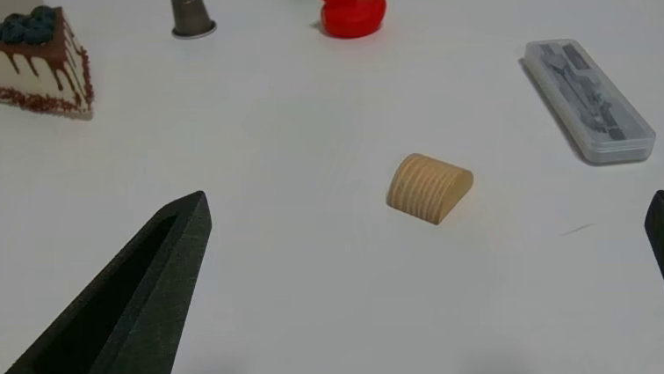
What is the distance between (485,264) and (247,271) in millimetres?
107

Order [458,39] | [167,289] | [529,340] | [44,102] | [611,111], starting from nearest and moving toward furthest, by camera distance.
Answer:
1. [167,289]
2. [529,340]
3. [611,111]
4. [44,102]
5. [458,39]

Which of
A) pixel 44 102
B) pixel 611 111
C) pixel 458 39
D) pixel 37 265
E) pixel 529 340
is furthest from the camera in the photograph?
pixel 458 39

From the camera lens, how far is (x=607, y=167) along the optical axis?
29.7 centimetres

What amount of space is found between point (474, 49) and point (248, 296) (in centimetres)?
27.3

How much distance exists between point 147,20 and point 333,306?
38.8cm

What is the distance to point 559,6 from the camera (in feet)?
1.58

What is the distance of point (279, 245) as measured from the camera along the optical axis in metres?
0.27

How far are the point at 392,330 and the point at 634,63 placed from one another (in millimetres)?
285

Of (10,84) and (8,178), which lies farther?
(10,84)

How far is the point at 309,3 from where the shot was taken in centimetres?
53.2

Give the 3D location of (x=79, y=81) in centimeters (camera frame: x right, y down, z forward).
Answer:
(-16.1, -6.7, 38.8)

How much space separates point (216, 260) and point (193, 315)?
3.2 centimetres

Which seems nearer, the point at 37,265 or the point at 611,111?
the point at 37,265

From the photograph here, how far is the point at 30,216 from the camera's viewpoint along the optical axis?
1.009 ft

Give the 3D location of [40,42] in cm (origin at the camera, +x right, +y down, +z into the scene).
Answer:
(-18.0, -8.8, 37.9)

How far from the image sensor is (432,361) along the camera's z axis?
0.21 meters

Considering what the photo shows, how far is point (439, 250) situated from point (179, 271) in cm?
16.9

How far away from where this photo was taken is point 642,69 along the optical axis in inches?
15.03

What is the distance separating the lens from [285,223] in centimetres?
28.5

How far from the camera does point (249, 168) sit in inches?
12.86

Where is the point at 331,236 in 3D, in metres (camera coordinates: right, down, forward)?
(0.000, 0.024, 0.273)

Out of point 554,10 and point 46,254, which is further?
point 554,10
